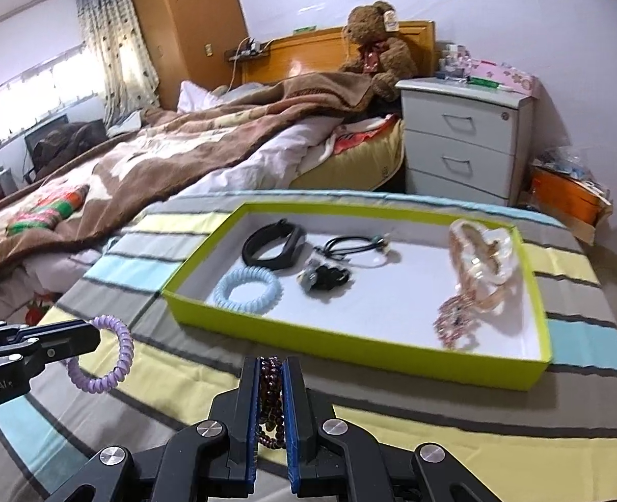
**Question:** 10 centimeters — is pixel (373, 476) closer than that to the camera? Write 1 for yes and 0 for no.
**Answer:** 1

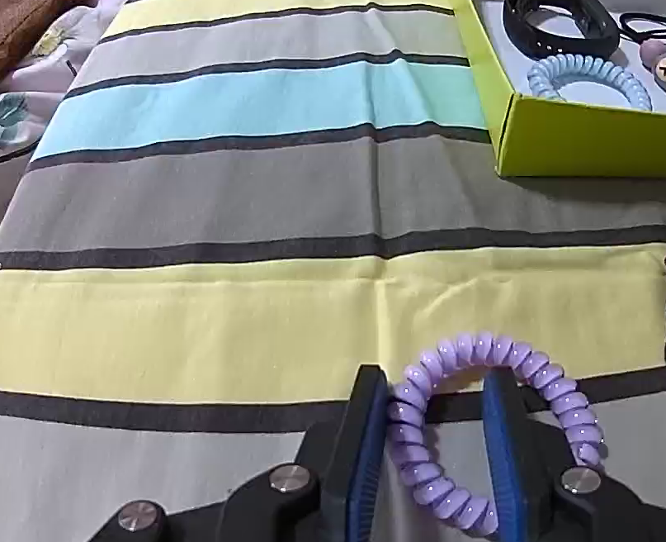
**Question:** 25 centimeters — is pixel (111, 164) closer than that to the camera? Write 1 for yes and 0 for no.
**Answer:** 1

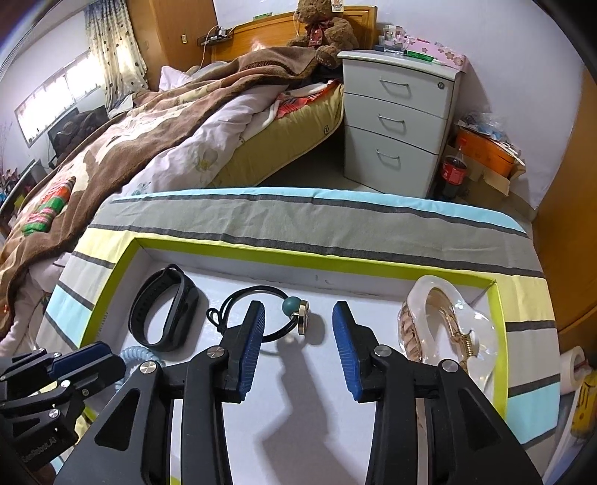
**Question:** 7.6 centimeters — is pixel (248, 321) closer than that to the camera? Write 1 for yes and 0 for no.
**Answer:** 0

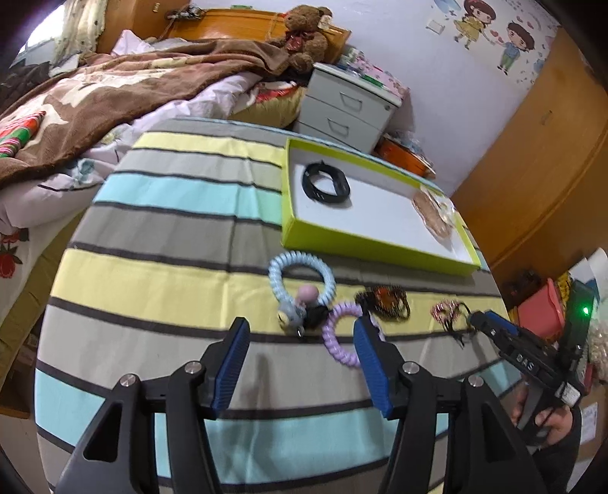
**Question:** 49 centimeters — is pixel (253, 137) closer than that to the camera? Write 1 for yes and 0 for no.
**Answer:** 1

